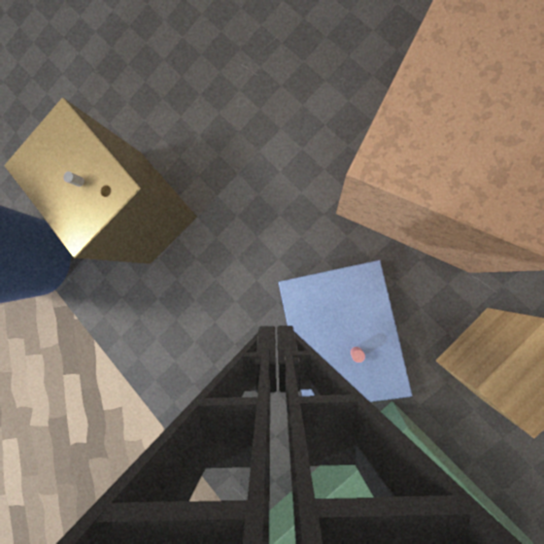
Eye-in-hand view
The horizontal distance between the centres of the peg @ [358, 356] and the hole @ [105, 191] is 15 cm.
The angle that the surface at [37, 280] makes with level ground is 83 degrees.
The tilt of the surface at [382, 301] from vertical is 90 degrees.
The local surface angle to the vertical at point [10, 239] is 7 degrees.
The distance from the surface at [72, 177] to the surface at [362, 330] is 17 cm.
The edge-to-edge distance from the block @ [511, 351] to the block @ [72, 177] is 18 cm.
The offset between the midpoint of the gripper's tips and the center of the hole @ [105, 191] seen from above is 11 cm.
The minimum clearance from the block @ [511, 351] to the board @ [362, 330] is 2 cm.
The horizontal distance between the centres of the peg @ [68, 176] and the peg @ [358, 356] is 16 cm.
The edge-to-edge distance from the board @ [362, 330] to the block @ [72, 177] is 7 cm.
